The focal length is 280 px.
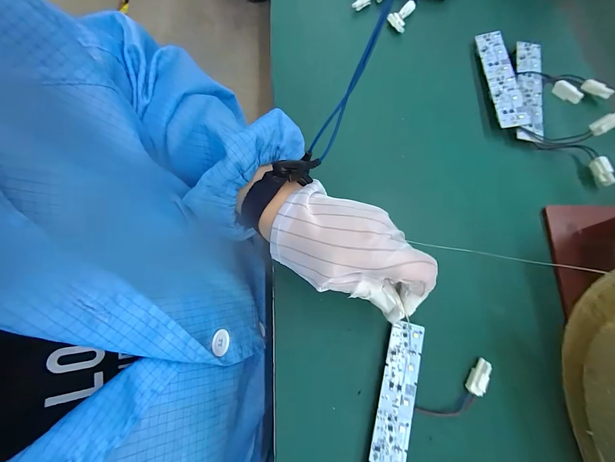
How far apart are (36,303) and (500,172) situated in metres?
0.364

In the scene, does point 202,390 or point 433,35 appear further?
point 433,35

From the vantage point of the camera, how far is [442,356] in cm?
23.3

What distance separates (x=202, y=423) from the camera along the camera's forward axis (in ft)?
0.632

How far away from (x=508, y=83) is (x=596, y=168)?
0.115m

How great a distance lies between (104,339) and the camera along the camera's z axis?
0.144m

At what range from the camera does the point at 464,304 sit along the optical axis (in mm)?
246

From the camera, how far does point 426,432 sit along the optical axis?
0.210 metres

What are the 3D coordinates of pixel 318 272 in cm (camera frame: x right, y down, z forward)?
(0.7, 2.7, 18.4)

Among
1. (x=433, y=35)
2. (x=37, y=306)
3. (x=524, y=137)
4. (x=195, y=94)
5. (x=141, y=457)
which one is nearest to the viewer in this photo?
(x=37, y=306)

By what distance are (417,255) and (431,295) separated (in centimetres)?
9.6

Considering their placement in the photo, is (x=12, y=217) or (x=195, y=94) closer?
(x=12, y=217)

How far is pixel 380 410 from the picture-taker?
0.677 feet

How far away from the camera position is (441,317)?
24.5 cm

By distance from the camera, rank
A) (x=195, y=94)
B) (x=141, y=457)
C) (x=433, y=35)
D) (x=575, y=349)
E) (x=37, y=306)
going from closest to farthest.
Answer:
(x=37, y=306), (x=141, y=457), (x=575, y=349), (x=195, y=94), (x=433, y=35)

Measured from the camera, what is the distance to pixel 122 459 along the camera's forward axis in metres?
0.156

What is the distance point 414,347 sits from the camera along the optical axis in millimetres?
218

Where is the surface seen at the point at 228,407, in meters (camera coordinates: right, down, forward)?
(-0.061, 0.136, 0.218)

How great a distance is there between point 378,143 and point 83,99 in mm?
276

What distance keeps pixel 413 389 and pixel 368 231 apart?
5.01 inches

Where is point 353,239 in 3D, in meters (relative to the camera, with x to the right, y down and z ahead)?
(0.028, 0.005, 0.176)

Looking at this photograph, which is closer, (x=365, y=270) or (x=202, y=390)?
(x=365, y=270)

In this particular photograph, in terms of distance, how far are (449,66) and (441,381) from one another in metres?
0.329
